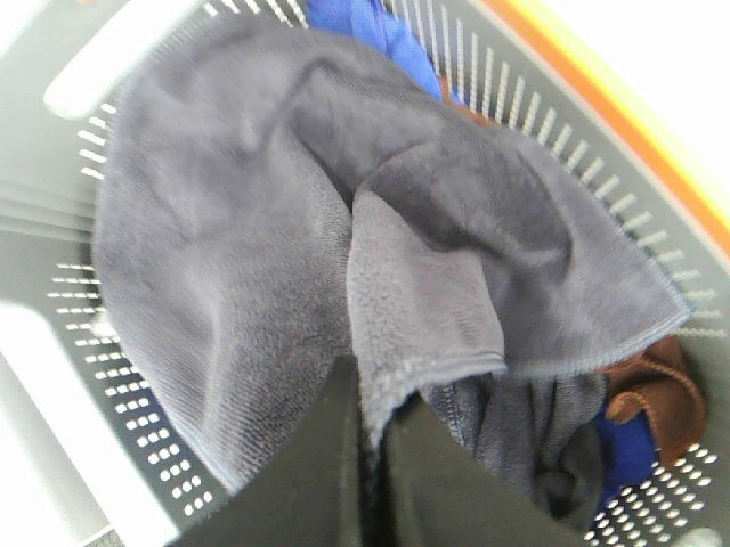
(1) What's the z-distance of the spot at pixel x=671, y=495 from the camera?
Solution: 277mm
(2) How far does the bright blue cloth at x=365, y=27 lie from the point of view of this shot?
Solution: 326mm
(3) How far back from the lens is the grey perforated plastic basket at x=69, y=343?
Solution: 287mm
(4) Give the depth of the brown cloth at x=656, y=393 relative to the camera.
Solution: 299mm
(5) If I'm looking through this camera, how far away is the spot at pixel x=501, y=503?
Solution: 67mm
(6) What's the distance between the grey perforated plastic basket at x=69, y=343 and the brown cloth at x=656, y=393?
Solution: 304mm
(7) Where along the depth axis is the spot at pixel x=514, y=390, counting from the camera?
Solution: 318mm
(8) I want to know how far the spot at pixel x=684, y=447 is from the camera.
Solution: 294mm
